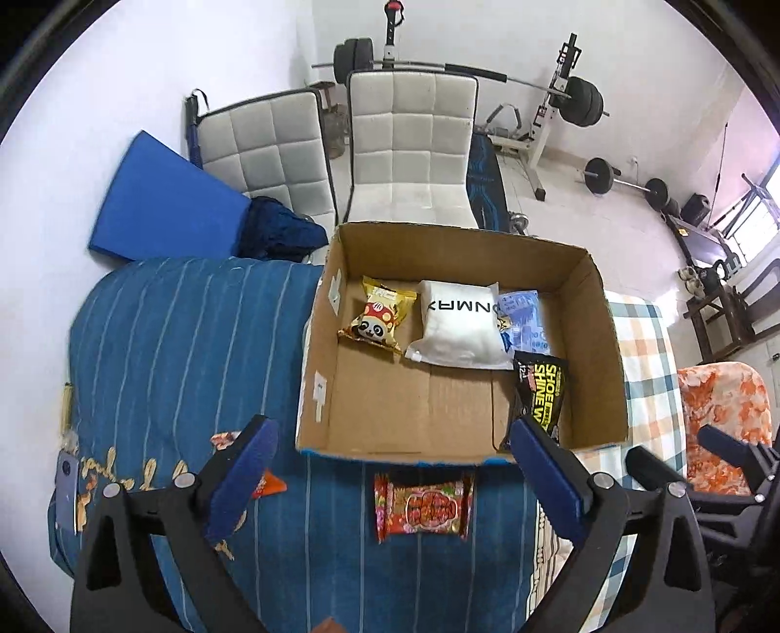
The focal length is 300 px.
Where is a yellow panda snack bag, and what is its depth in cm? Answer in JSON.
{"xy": [378, 322], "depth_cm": 34.5}
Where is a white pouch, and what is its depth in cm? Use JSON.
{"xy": [461, 324], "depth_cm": 33.7}
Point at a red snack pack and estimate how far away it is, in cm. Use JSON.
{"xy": [422, 507], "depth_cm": 28.5}
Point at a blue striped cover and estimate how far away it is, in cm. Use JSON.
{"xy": [185, 341], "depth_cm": 36.4}
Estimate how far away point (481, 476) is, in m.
0.318
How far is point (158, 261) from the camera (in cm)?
41.2
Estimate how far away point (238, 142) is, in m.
0.638
